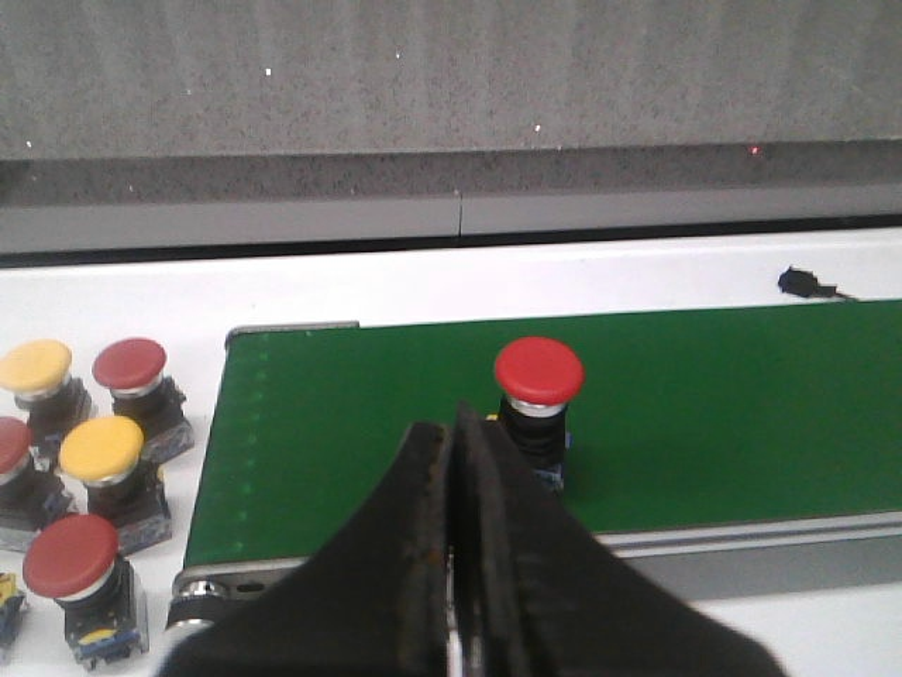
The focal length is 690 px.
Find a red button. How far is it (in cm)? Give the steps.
Location: (537, 367)
Endpoints: (495, 370), (584, 370)
Apparent span = 584 - 495 = 89 px
Physical span ≈ 3.8 cm
Depth = focal length * physical span / apparent span = 690 * 3.8 / 89 = 29.5 cm
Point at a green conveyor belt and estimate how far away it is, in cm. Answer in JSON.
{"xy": [737, 415], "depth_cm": 37.5}
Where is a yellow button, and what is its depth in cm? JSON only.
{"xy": [102, 447], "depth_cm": 34.4}
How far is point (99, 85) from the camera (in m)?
0.55
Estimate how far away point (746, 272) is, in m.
0.58
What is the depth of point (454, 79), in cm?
56.8
